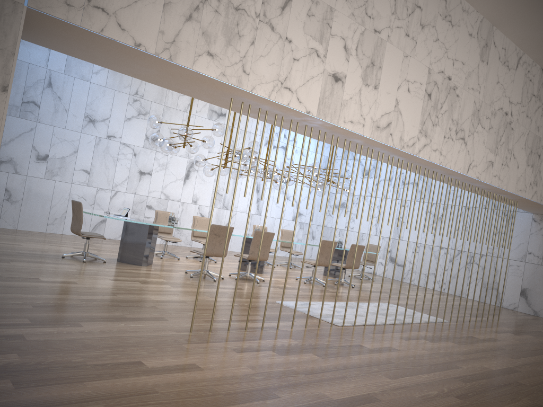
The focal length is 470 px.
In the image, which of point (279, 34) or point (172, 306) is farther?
point (172, 306)

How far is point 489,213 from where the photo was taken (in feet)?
41.7

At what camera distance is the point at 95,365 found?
348cm

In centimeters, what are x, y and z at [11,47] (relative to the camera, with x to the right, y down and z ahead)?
(-184, -110, 332)

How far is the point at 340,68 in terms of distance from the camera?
5.48 metres

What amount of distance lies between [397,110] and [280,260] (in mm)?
8807

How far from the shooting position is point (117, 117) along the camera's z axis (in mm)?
11932

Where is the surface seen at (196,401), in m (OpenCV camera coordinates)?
(-0.50, 1.34, 3.17)

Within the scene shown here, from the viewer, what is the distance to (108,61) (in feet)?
14.6

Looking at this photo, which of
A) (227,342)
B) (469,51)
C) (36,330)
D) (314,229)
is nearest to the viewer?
(36,330)

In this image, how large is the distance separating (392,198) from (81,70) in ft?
27.3

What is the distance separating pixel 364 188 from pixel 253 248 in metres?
8.03

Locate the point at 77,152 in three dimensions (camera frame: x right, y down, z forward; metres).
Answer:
(-4.70, -1.23, 11.39)

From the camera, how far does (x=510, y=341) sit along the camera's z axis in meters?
7.45

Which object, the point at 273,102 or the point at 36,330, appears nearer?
the point at 36,330

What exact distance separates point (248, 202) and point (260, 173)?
16.5ft

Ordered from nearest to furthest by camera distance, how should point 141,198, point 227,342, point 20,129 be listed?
point 227,342, point 20,129, point 141,198

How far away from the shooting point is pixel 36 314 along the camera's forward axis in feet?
14.8

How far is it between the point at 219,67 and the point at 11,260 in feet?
15.5

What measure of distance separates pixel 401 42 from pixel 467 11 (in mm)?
1802

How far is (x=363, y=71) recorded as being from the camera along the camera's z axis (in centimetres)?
574

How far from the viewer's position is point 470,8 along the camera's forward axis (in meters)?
7.18

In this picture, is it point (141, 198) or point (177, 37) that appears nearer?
point (177, 37)
